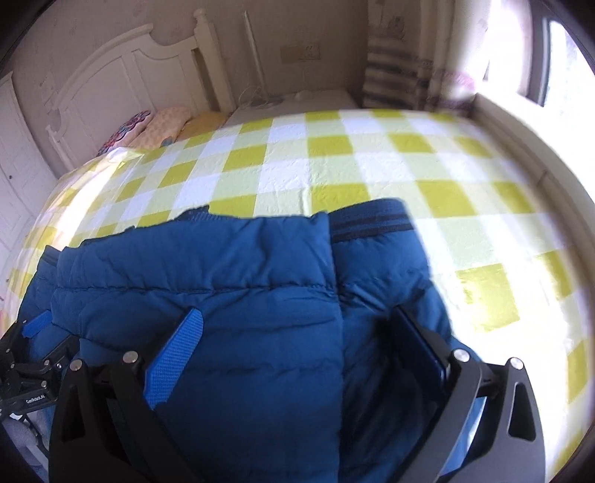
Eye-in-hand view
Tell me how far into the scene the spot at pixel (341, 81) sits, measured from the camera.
About 84.1 cm.
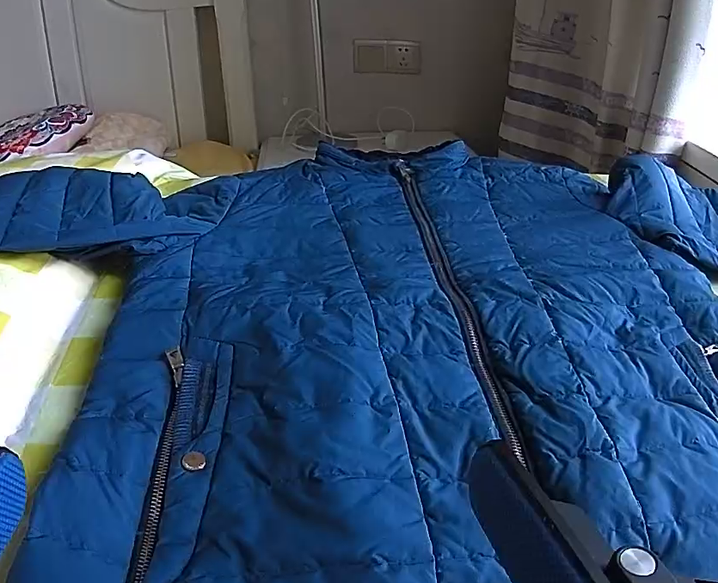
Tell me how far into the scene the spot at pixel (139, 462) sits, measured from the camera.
About 26.4 cm.
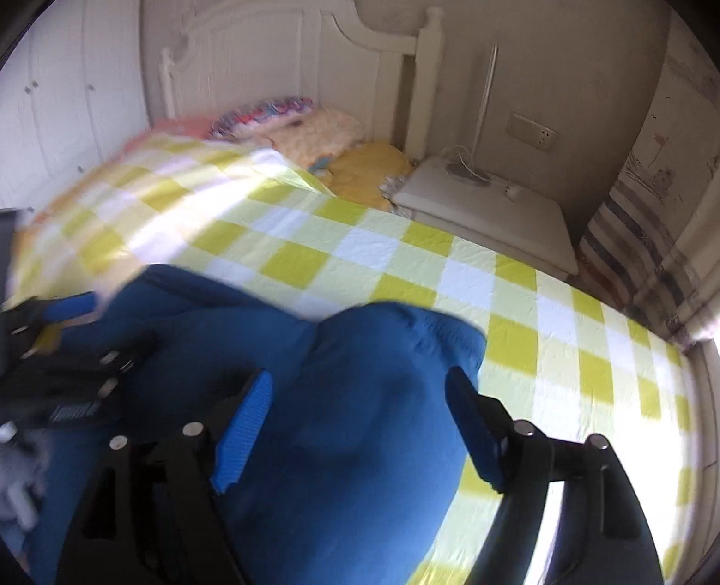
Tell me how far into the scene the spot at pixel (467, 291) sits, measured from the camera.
About 26.3 cm.
